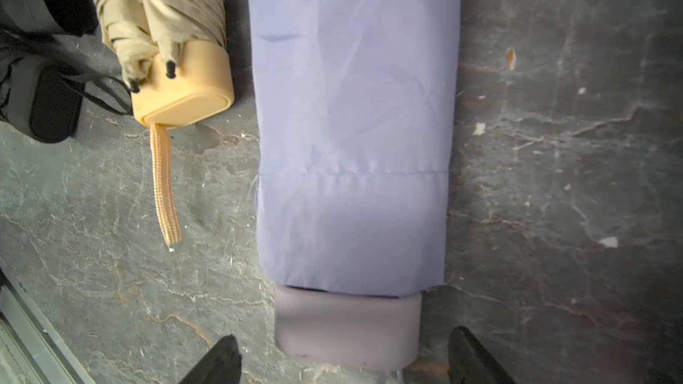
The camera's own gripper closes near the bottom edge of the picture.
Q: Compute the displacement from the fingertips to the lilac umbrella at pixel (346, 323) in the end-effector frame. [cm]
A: right by 0.2cm, up by 0.6cm, forward by 0.9cm
